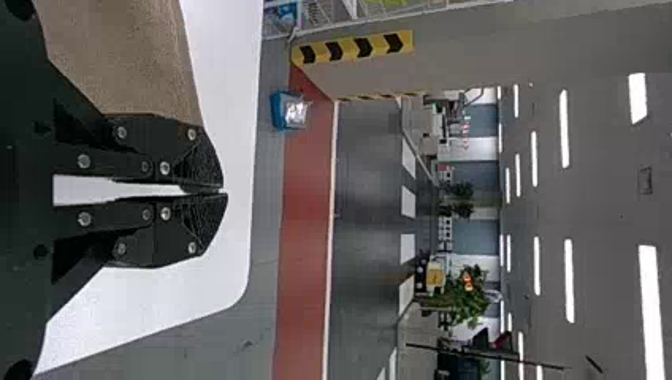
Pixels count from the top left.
Which would the camera see as farther away: pixel (484,238) or pixel (344,358)?
Answer: Pixel (484,238) is further away.
Which would the camera see as farther away: pixel (628,255) or pixel (476,345)?
Answer: Pixel (476,345) is further away.
Which would the camera see as farther away: pixel (603,303) or pixel (268,235)?
Answer: Pixel (603,303) is further away.
How far away from the viewer does pixel (541,91) sit, in feet?
Answer: Maybe 24.5 feet.
